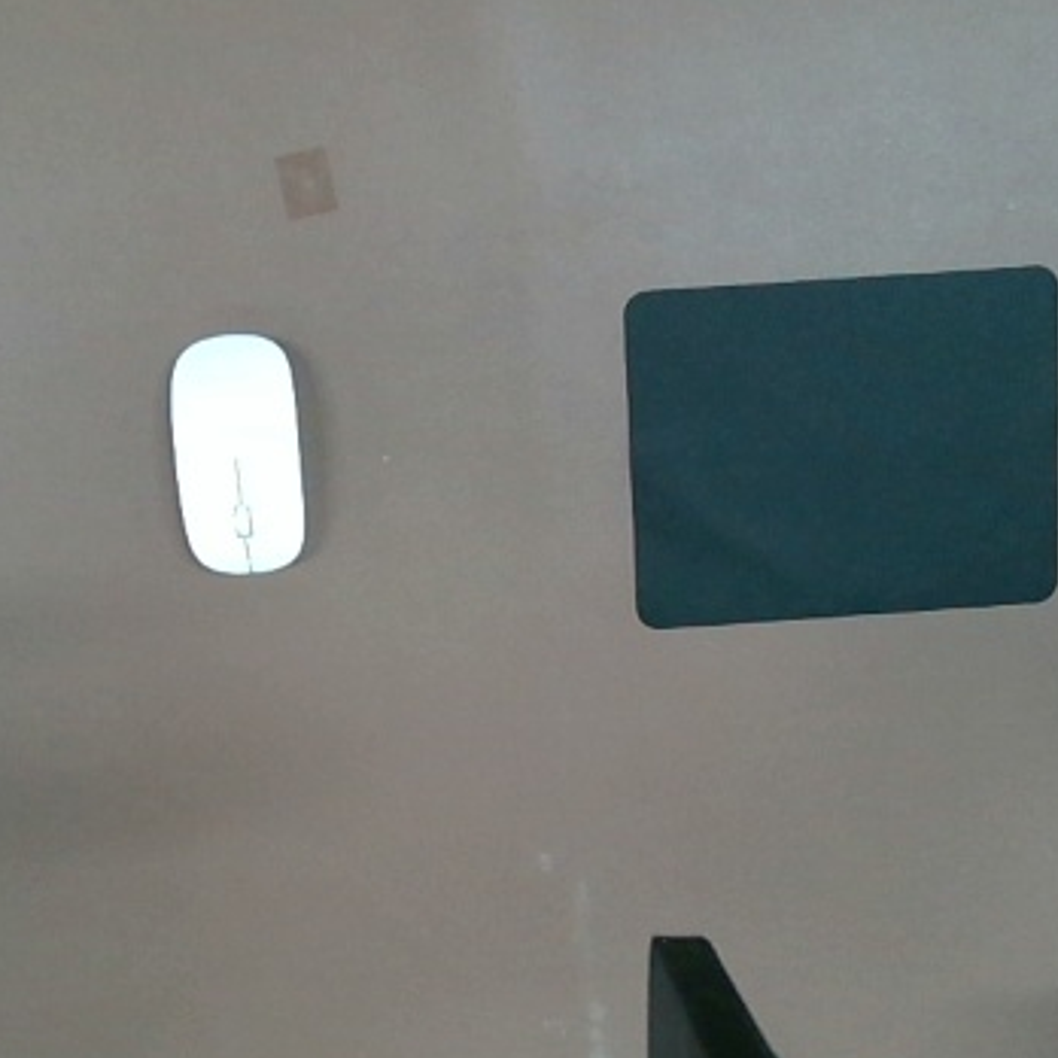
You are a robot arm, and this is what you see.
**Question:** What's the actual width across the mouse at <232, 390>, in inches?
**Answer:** Approximately 2.3 inches

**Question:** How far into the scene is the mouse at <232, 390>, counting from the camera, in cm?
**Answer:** Approximately 55.7 centimeters

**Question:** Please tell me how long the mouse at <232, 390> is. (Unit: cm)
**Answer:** Approximately 11.4 centimeters

